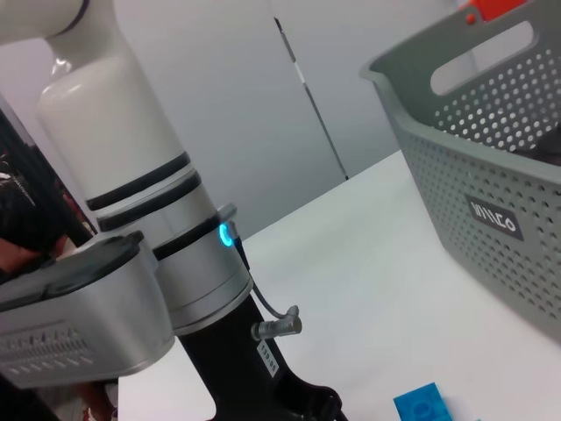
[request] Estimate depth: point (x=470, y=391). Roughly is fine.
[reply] Roughly 37 cm.
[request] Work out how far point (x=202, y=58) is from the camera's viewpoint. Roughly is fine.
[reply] Roughly 76 cm.
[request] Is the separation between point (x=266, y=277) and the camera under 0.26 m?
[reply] No.
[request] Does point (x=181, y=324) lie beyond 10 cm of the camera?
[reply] Yes.
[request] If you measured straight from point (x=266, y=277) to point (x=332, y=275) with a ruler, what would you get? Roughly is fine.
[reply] Roughly 10 cm.
